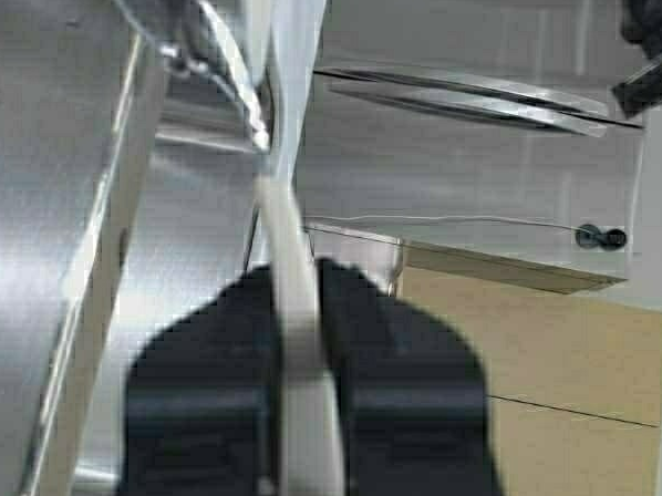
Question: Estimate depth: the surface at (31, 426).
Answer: 31.5 cm

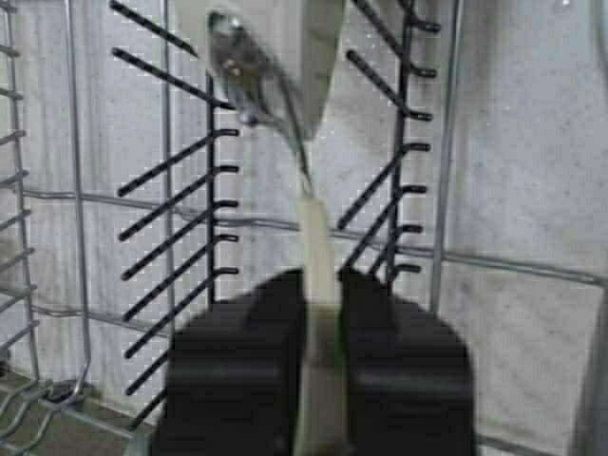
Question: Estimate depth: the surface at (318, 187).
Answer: 31.0 cm

